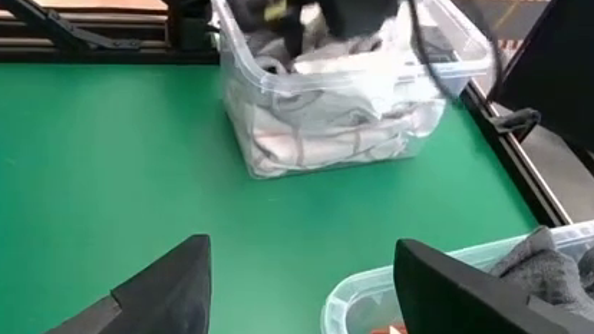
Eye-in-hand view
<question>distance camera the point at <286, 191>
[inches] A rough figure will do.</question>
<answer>The camera is 20 inches from the point at <286, 191>.</answer>
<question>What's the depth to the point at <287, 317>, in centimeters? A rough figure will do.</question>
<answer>Depth: 40 centimeters.</answer>
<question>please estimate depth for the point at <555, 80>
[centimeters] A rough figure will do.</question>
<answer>Somewhere near 193 centimeters.</answer>
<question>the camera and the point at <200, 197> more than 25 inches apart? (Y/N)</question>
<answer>N</answer>
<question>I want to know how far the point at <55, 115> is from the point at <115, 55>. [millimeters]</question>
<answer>Estimated: 116 millimeters.</answer>
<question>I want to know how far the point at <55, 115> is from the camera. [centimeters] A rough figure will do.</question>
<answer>Maybe 50 centimeters.</answer>
